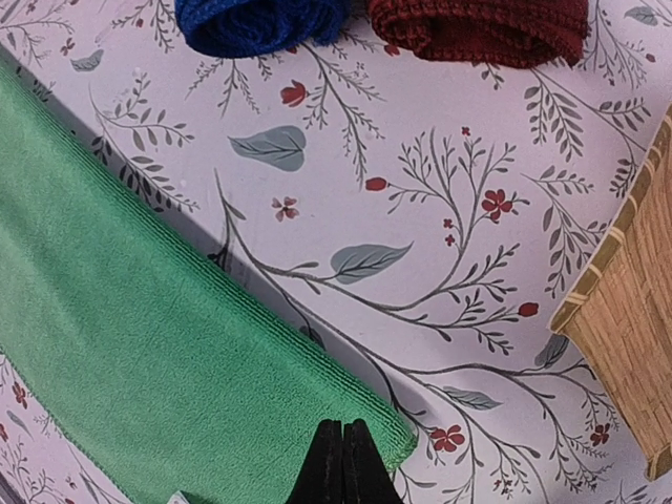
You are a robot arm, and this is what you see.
Operator: Suppose a camera move to centre the towel near 162,370 is too small. Which side of centre will the towel near 162,370 still be on, right or left?
Robot: left
Operator: If the robot was trying to centre the towel near 162,370, did its aim overshoot to the left?
Robot: no
